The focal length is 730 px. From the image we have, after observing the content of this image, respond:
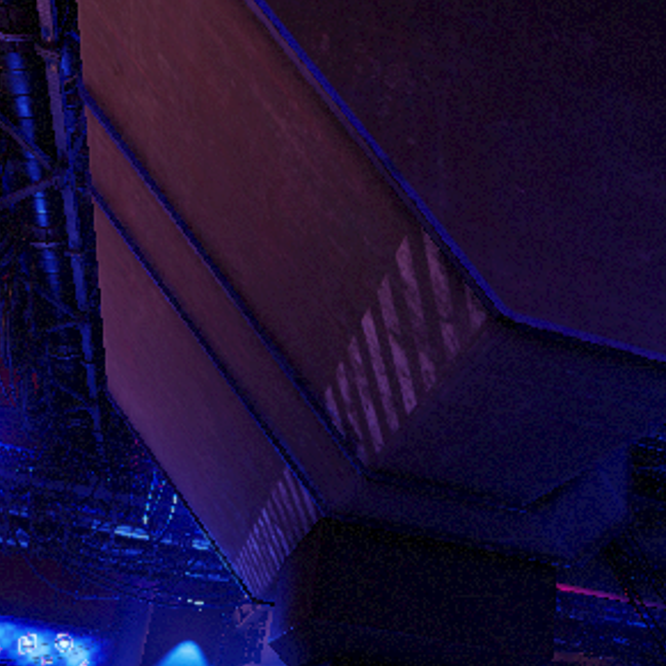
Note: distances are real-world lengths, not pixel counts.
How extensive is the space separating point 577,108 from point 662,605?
36.5 feet

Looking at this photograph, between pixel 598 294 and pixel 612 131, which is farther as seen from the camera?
pixel 612 131

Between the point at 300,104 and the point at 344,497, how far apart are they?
12.9 feet

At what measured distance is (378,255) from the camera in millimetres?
5130

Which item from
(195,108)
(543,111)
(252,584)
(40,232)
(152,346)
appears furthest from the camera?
(40,232)

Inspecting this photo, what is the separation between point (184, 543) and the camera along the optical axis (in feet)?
82.8

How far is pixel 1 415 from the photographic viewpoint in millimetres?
45236

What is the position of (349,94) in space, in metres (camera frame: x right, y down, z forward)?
(0.11, -1.38, 4.79)

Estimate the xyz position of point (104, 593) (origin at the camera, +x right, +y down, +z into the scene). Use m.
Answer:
(-13.33, 15.34, 41.05)

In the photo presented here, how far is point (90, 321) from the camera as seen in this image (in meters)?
20.4

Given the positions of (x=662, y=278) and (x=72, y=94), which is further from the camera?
(x=72, y=94)

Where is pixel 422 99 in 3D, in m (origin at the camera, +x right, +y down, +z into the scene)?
(0.57, -1.40, 4.94)

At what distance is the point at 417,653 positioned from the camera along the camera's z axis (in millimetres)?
7726

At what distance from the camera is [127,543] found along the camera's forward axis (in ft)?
83.8

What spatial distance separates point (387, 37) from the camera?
5123 millimetres

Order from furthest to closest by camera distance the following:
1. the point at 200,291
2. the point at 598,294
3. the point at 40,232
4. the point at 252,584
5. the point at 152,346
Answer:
the point at 40,232 > the point at 252,584 > the point at 152,346 > the point at 200,291 > the point at 598,294

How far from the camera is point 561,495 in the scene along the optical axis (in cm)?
737

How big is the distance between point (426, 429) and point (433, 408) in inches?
14.6

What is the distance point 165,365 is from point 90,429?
53.9 ft

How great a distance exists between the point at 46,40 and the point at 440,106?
8.75 metres

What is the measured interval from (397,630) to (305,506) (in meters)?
1.79

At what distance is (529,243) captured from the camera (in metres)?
4.59

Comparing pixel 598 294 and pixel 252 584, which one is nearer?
pixel 598 294
